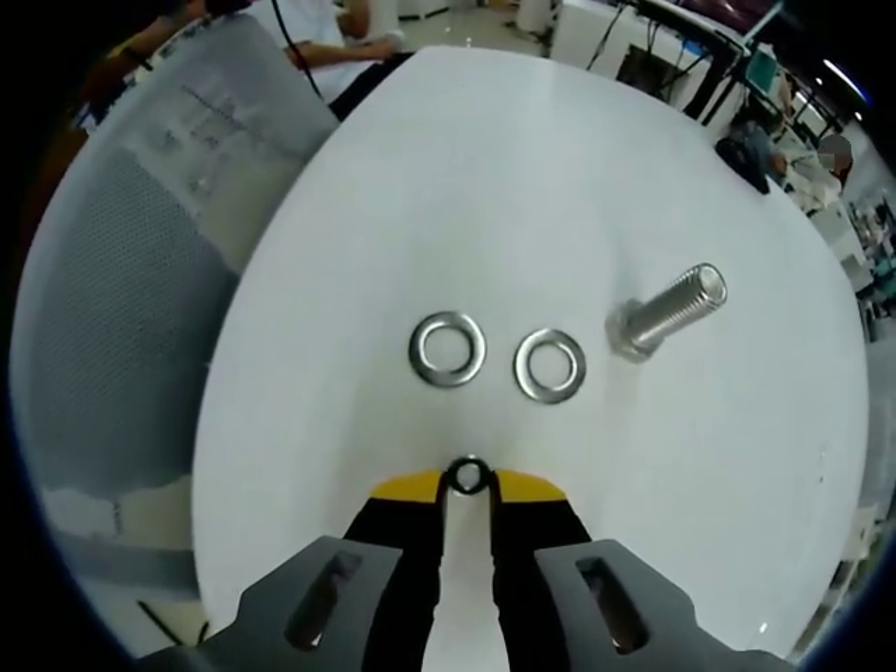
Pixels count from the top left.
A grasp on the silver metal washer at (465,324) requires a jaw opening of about 3.5 cm.
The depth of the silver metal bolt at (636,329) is 12.3 cm.
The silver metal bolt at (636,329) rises 6.6 cm from the tabletop.
